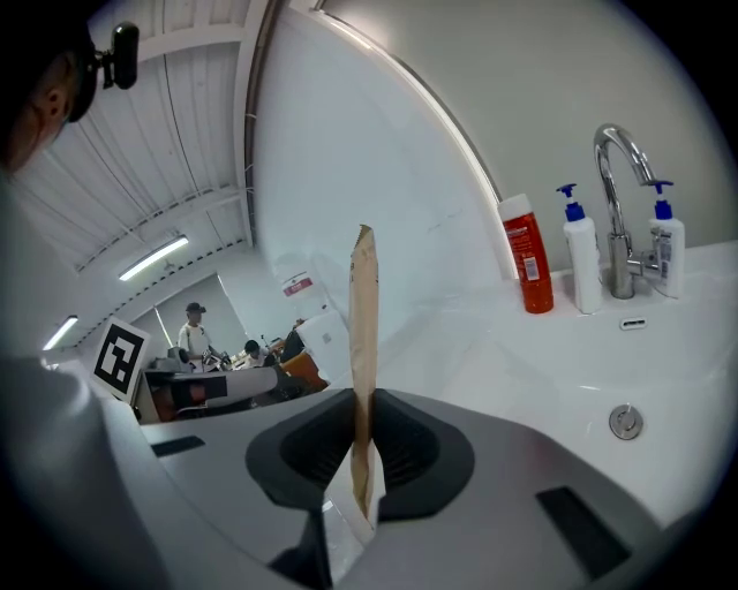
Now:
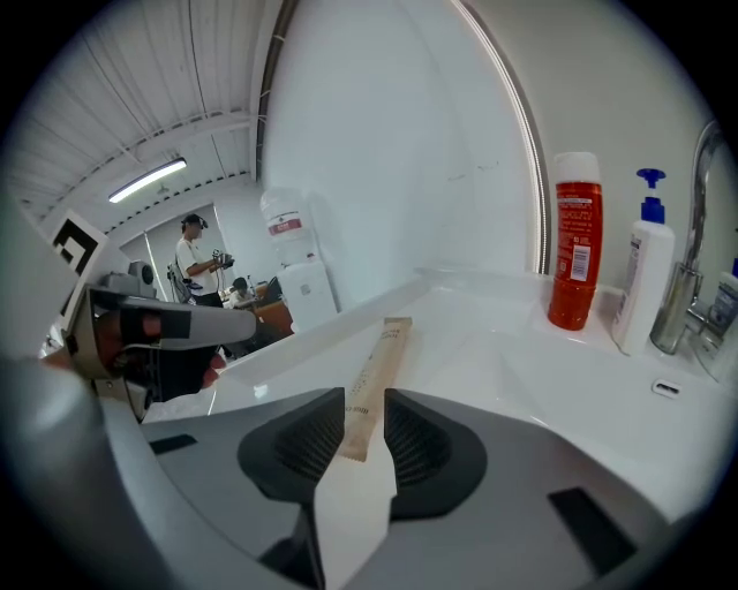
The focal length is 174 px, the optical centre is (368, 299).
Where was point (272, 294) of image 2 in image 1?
[293, 348]
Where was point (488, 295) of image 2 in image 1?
[481, 306]
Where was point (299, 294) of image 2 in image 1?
[322, 343]
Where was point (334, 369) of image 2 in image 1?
[387, 387]
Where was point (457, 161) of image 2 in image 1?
[432, 215]
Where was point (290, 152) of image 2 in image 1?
[285, 220]
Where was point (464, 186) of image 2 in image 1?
[441, 231]
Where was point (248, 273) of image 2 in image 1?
[262, 333]
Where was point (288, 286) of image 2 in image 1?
[310, 337]
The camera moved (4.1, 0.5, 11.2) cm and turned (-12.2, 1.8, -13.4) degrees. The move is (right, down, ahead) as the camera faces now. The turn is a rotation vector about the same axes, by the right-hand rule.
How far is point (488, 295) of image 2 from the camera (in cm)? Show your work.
Match in image 1: (481, 306)
Lens distortion: too large to triangulate
Depth ≈ 29.8 cm
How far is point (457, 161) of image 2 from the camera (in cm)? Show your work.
Match in image 1: (432, 215)
Lens distortion: too large to triangulate
Depth ≈ 27.3 cm
